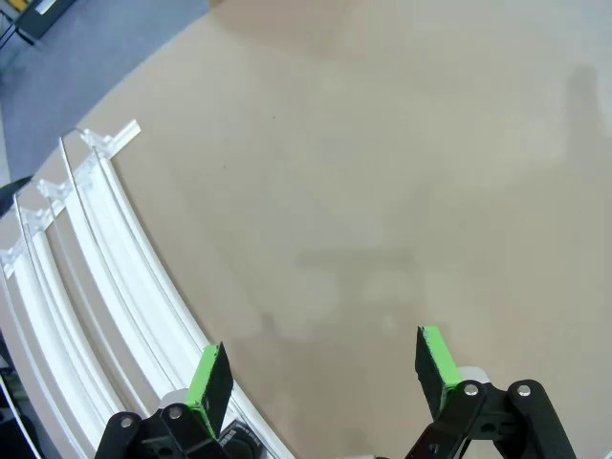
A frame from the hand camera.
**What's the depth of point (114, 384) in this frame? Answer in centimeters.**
25.5

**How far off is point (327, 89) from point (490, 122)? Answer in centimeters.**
13.5

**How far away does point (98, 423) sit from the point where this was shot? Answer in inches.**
9.8

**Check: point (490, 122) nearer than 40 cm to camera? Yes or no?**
yes

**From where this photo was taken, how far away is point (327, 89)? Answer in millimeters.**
261

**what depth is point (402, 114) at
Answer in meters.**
0.251

